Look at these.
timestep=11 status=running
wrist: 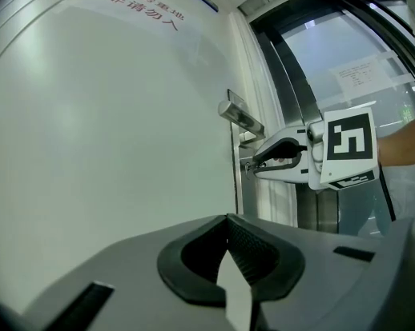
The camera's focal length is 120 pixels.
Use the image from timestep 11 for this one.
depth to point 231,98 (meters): 0.263
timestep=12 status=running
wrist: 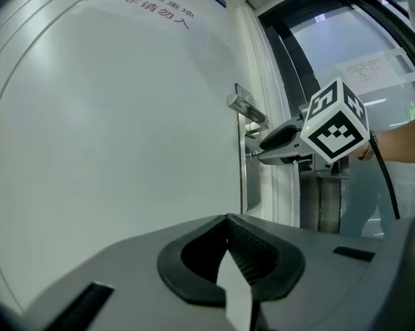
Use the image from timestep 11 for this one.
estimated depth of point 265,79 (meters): 0.349
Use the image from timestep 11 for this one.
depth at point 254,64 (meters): 0.344
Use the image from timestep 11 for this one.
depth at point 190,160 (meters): 0.178
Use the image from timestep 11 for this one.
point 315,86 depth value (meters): 0.442
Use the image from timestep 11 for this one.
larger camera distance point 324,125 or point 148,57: point 148,57
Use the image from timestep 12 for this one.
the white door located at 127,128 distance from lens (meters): 0.139
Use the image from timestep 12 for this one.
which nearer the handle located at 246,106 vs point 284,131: handle located at 246,106
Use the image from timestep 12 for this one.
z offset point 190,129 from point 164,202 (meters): 0.033
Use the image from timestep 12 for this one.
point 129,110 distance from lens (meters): 0.140
